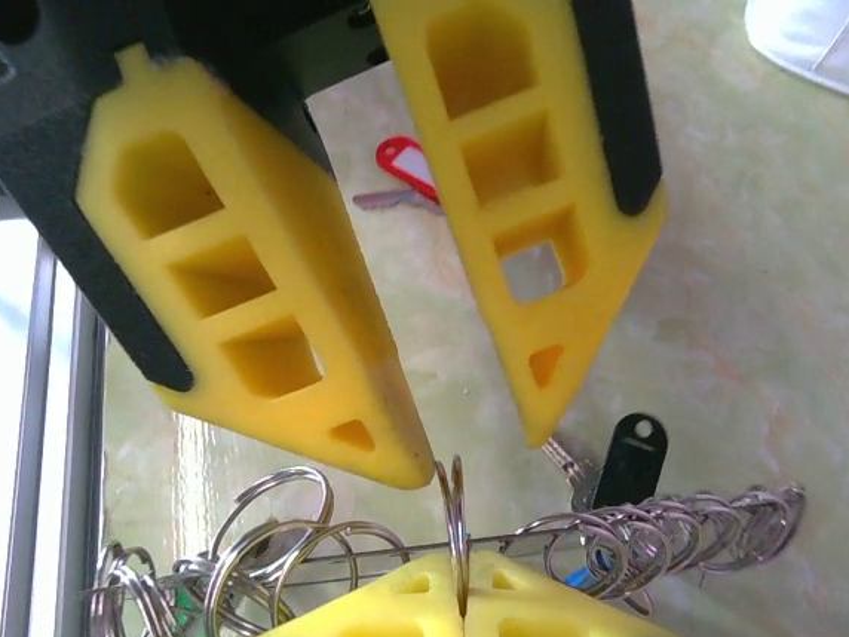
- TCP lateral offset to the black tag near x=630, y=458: right: 0.068 meters
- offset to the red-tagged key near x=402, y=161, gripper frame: left: 0.025 meters, up: 0.041 meters and forward: 0.223 meters
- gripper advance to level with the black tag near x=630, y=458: 0.118 meters
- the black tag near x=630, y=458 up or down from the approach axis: down
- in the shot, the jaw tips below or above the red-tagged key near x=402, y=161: below
